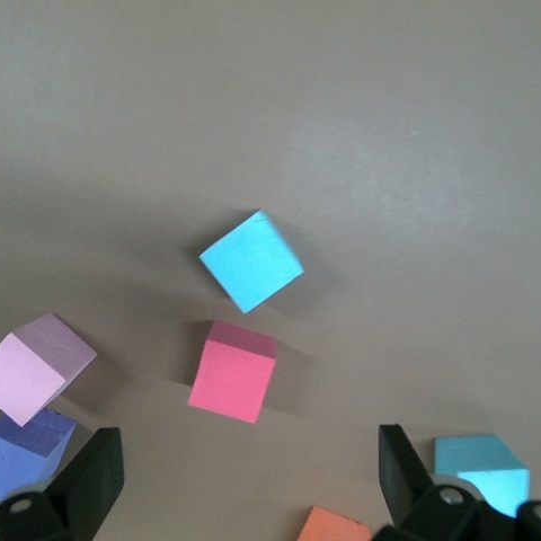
Q1. Does the hand's line of travel pass the pink block at pixel [238, 355] at a distance of 2 centimeters or less?
A1. No.

Q2. Does the hand's line of travel pass the cyan cube at pixel [253, 264] at a distance of 2 centimeters or less?
A2. No.

Q3. What's the left-right and up-down distance between where the gripper is pointing and the purple block at pixel [12, 457]?
A3. Jog 21.5 centimeters left and 12.1 centimeters down.

Q4. how far is the purple block at pixel [12, 457] in front of gripper along the direction its pointing
A4. The purple block at pixel [12, 457] is 19.3 centimeters ahead.

Q5. how far in front of the tool tip is the cyan cube at pixel [253, 264], along the approach
A5. That'd be 18.3 centimeters.

Q6. What distance along the pointing axis separates the jaws from the pink block at pixel [238, 355]?
A6. Around 19.1 centimeters to go.

